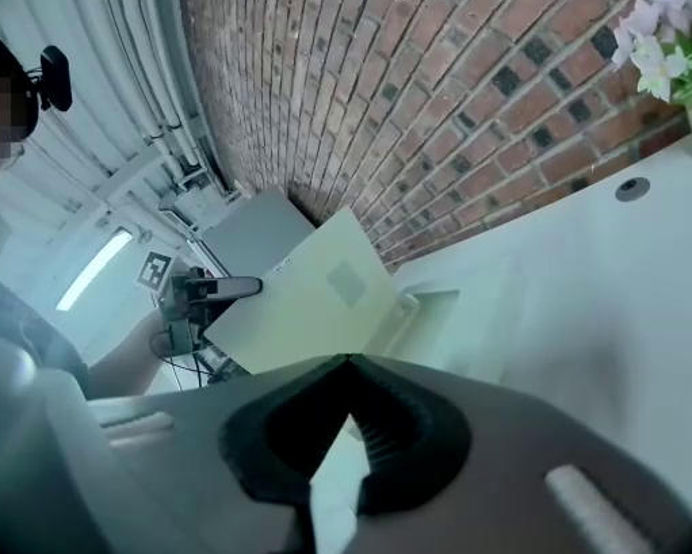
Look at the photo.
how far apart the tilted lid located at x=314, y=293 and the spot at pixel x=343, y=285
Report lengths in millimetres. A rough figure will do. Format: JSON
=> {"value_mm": 54}
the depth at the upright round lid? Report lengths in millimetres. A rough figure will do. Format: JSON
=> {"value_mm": null}
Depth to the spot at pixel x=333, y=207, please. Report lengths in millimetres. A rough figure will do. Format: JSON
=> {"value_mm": 927}
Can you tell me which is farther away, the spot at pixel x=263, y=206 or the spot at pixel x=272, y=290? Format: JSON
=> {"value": "spot at pixel x=263, y=206"}
